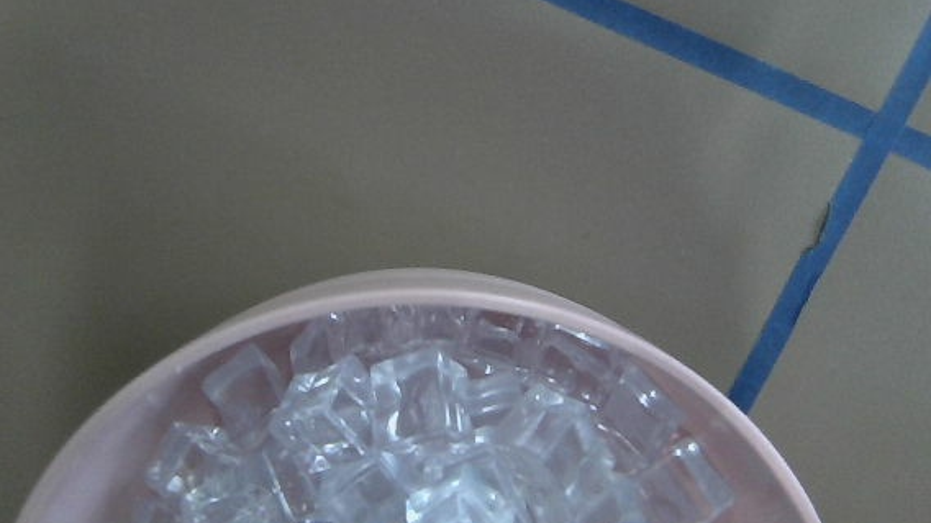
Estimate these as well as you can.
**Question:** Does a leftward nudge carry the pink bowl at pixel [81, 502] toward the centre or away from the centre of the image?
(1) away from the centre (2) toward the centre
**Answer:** 1

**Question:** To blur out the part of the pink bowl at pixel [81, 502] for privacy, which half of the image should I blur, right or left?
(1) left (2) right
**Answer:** 1

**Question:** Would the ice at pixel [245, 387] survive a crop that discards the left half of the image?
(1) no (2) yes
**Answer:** 1

